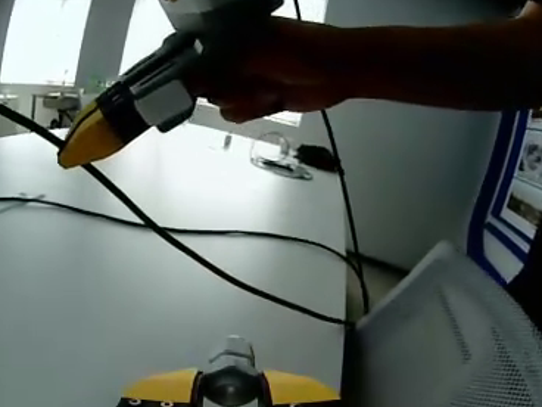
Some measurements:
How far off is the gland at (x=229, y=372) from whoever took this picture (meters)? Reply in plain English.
0.106 m, roughly.
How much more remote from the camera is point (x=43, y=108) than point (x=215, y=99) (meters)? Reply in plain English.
The gap is 2.537 m.
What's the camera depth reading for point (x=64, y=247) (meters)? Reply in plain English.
It's roughly 0.364 m from the lens.
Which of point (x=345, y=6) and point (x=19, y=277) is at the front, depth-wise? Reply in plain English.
Should be point (x=19, y=277).
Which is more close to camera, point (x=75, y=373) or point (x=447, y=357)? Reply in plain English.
Point (x=75, y=373), by the look of it.
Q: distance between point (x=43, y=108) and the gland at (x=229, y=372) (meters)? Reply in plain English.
~3.832 m
